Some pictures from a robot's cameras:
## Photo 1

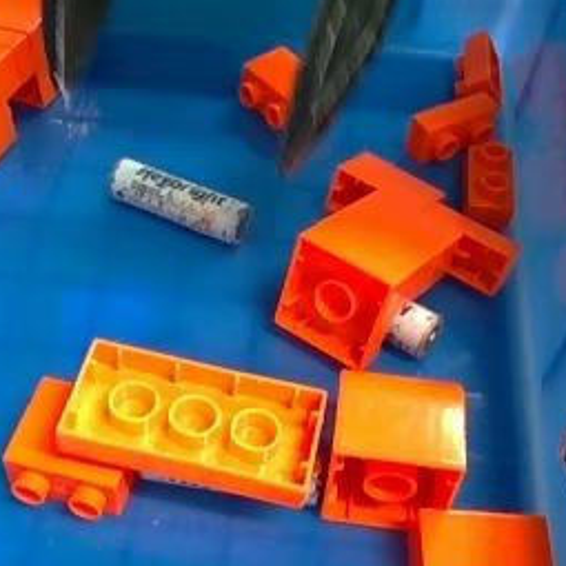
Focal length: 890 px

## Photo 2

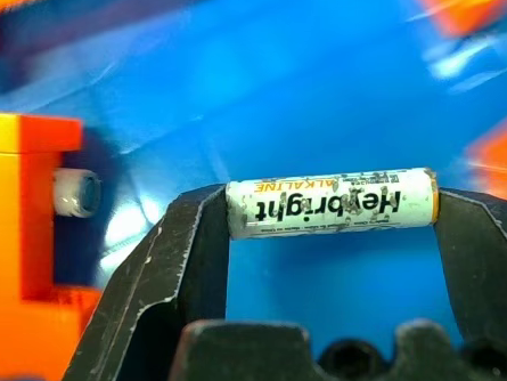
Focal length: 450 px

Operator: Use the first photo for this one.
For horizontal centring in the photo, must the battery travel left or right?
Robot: Right.
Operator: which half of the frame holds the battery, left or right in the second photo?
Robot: Right.
